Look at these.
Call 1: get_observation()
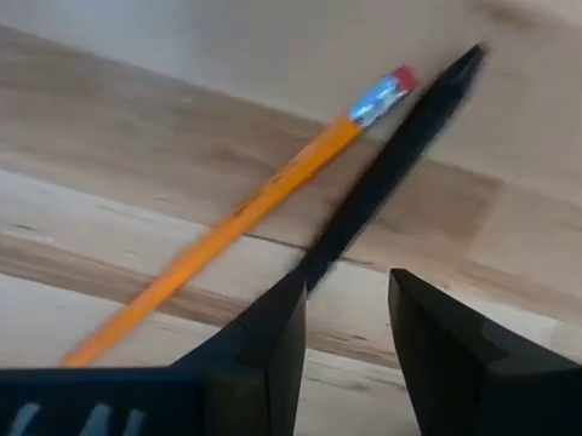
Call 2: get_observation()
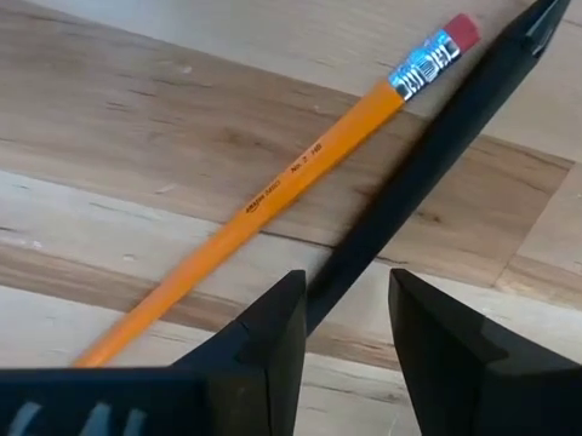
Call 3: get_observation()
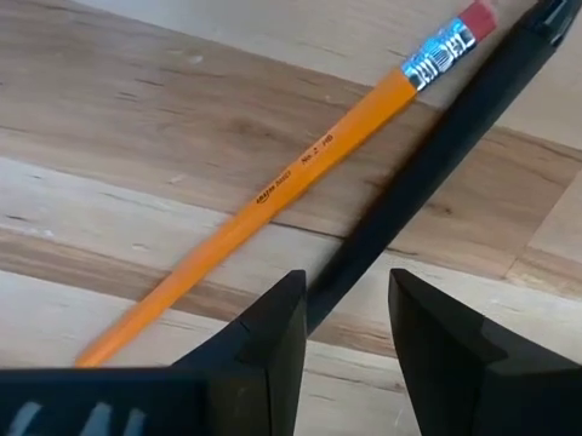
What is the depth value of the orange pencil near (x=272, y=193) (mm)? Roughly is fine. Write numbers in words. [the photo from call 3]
one hundred five millimetres
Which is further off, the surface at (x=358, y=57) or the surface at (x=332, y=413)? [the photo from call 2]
the surface at (x=332, y=413)
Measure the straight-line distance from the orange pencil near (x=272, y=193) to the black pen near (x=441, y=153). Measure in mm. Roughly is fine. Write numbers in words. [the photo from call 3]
forty-four millimetres
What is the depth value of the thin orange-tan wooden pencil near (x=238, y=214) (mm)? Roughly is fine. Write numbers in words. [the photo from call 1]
one hundred twenty-eight millimetres
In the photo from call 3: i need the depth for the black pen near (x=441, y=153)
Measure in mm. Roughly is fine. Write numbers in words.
ninety-two millimetres
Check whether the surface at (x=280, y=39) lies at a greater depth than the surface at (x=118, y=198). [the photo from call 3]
no
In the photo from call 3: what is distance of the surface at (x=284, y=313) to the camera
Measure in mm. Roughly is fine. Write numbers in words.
seventy-seven millimetres
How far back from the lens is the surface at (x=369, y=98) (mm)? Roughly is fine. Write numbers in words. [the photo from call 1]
one hundred six millimetres
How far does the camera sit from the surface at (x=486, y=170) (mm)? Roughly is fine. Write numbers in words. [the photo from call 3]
ninety-five millimetres
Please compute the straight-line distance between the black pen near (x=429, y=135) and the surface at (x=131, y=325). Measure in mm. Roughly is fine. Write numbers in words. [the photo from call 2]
one hundred twelve millimetres
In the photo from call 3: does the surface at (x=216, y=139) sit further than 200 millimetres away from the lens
no
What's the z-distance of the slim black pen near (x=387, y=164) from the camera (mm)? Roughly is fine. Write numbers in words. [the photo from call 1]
one hundred fourteen millimetres
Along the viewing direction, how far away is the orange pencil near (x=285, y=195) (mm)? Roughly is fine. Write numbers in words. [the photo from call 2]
one hundred three millimetres
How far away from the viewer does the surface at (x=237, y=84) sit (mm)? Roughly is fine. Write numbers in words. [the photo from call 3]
ninety-two millimetres
